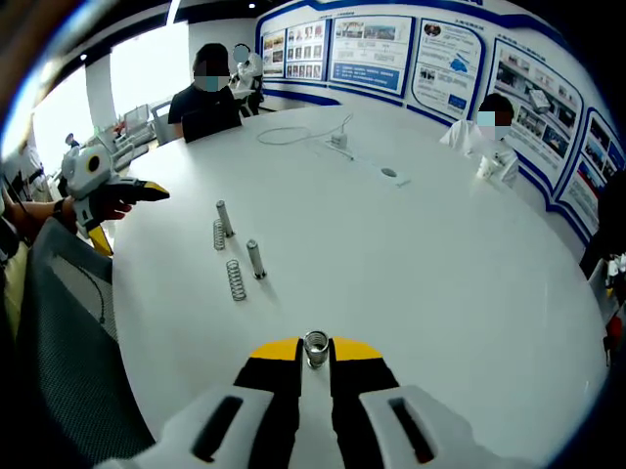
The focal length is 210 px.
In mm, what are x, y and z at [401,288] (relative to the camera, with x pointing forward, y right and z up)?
(241, 108, -60)

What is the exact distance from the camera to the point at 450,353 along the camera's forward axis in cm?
17.9

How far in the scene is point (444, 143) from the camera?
0.934m

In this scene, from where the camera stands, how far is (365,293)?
0.769ft

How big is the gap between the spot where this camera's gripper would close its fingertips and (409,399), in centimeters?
8.3

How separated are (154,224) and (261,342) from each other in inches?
11.64

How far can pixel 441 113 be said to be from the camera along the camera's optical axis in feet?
4.741

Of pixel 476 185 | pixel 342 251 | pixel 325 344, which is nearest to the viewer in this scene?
pixel 325 344

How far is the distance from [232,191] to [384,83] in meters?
2.338

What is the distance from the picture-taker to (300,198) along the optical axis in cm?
35.2

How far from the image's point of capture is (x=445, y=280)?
25.0cm

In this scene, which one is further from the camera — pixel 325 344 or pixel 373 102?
pixel 373 102

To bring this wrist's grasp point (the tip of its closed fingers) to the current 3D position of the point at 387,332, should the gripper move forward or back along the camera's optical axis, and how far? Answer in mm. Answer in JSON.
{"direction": "forward", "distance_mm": 76}

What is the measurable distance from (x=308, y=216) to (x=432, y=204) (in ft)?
0.861

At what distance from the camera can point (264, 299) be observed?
0.729 feet

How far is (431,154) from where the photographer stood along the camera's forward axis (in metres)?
0.594

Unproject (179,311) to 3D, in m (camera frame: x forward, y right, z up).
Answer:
(0.197, -0.164, -0.084)

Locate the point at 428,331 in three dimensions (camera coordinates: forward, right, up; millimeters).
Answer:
(200, 133, -107)

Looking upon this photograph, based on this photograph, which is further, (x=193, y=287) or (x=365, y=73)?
(x=365, y=73)

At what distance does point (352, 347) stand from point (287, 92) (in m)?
4.056

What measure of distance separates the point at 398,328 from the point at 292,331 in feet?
0.384

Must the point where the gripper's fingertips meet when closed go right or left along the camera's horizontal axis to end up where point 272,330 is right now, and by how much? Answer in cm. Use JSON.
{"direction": "left", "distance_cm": 5.0}

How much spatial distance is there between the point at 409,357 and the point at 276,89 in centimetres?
438.4

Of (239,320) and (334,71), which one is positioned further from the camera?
(334,71)

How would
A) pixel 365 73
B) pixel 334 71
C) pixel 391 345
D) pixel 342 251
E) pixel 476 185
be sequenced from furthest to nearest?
pixel 334 71
pixel 365 73
pixel 476 185
pixel 342 251
pixel 391 345

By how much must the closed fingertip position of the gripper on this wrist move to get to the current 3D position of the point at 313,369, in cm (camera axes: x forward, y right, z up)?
(4.6, -0.7, -6.3)

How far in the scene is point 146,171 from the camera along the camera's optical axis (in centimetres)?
43.9
